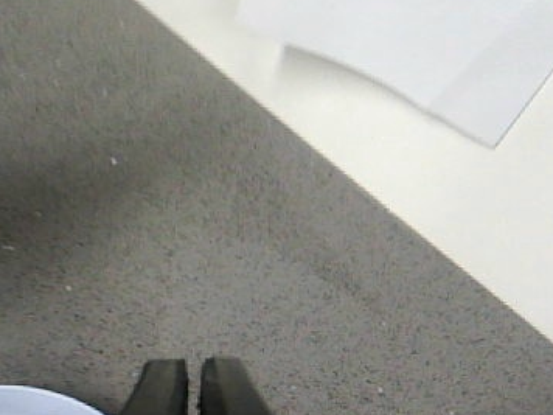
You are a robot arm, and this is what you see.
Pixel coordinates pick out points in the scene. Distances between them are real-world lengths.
> Let me check the distance from pixel (184, 47) to pixel (429, 143).
Taking depth into account, pixel (184, 47) and pixel (429, 143) are 10.5in apart.
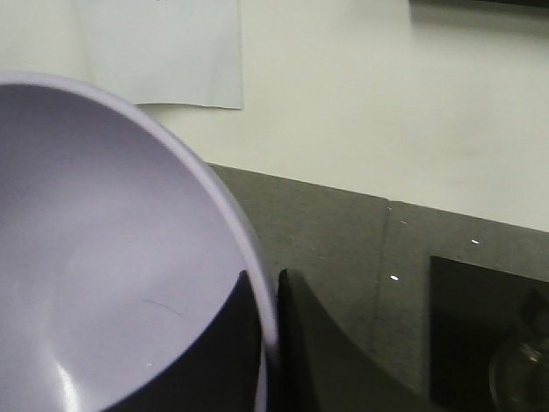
> Let me check the distance from pixel (344, 11) to pixel (263, 163).
Taking depth into account, pixel (344, 11) and pixel (263, 163) are 10.4in apart.
